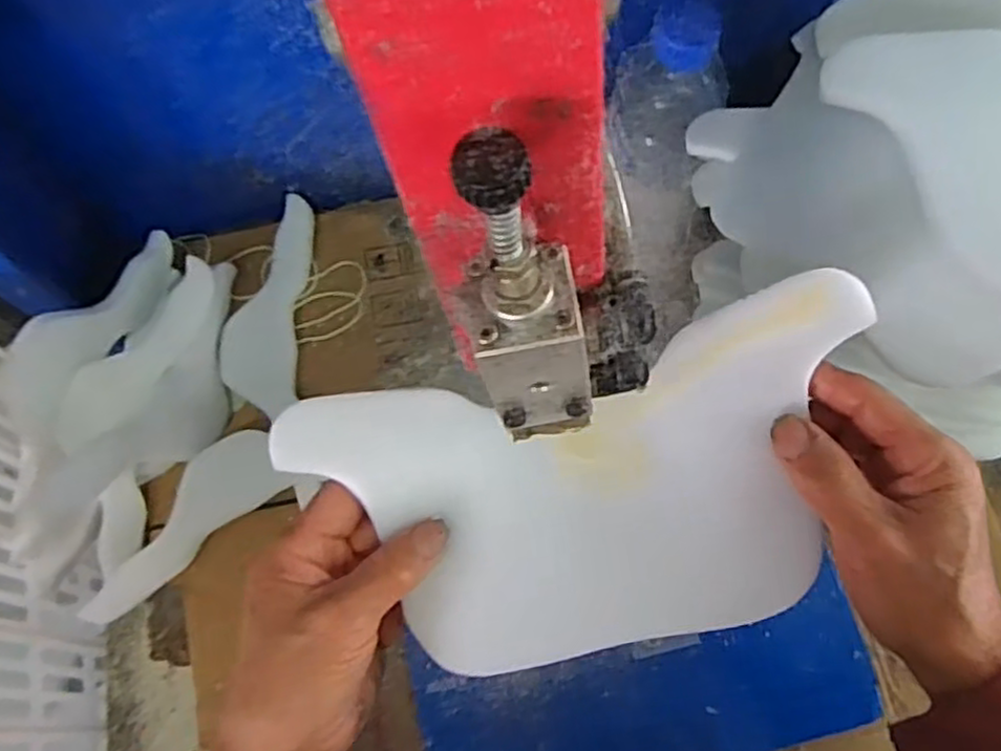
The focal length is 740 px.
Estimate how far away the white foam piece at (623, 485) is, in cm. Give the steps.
Opposite edges: (273, 467), (874, 315)
True size ≈ 27.6 cm
Size in pixels = √((874 - 273)² + (467 - 315)²) = 620 px
Depth = focal length × true size / size in pixels = 740 × 27.6 / 620 = 32.9 cm
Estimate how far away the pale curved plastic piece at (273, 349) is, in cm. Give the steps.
Opposite edges: (298, 195), (300, 502)
True size ≈ 24.3 cm
Size in pixels = √((300 - 298)² + (502 - 195)²) = 307 px
Depth = focal length × true size / size in pixels = 740 × 24.3 / 307 = 58.6 cm
